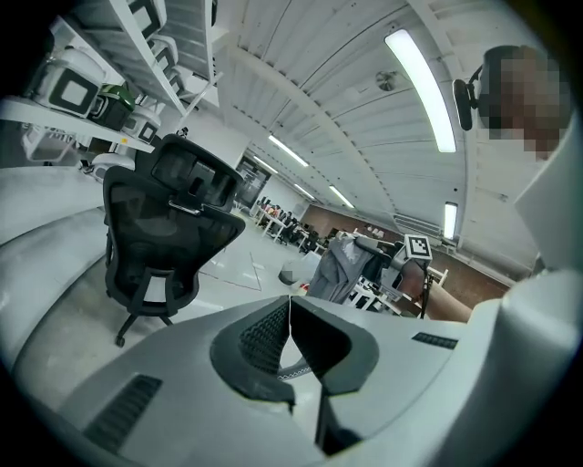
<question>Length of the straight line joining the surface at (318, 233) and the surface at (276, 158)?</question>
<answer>3.22 m</answer>
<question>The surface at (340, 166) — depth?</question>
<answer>3.35 m</answer>
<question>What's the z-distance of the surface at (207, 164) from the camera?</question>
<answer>0.33 m</answer>
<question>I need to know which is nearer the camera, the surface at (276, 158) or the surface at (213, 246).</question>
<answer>The surface at (213, 246)</answer>
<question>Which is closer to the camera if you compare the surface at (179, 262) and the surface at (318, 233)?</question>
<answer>The surface at (179, 262)</answer>
